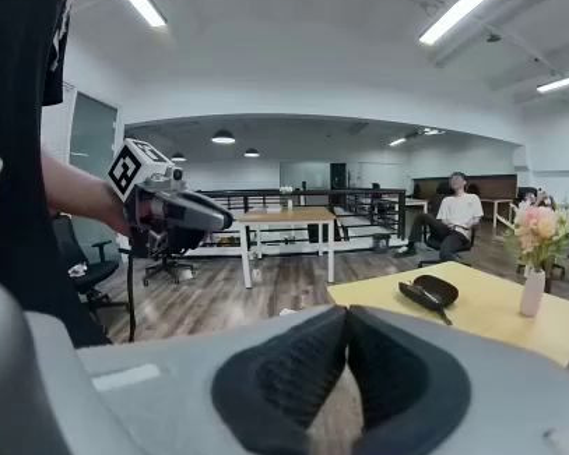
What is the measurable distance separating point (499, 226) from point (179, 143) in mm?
9075

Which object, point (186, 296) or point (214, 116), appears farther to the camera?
point (214, 116)

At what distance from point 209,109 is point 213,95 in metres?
0.230

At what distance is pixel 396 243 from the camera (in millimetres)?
3326

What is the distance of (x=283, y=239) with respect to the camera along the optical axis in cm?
369.6

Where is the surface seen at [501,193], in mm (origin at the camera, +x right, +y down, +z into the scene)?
(5849, -804, 3787)

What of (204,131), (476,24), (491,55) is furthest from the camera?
(204,131)

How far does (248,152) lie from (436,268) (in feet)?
17.630

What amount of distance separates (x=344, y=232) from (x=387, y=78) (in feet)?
9.365

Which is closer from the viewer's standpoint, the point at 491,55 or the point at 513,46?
the point at 513,46

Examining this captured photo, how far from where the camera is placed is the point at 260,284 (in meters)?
2.520

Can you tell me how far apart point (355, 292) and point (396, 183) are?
576.2cm

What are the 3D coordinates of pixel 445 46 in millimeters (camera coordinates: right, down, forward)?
(2458, -3021, 2042)

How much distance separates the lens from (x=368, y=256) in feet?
10.073

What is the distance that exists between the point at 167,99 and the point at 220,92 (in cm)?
91.5

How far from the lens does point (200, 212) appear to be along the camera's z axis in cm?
29.1

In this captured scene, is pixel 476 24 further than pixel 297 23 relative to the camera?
No

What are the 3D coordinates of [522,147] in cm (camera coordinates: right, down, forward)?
(560.7, -185.8, 277.7)

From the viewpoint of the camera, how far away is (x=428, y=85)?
2702 mm

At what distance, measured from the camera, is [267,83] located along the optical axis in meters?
2.902

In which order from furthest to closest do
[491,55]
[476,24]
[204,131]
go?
[204,131]
[491,55]
[476,24]

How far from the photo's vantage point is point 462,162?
485.2 centimetres

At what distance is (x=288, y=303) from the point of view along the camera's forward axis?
6.745ft
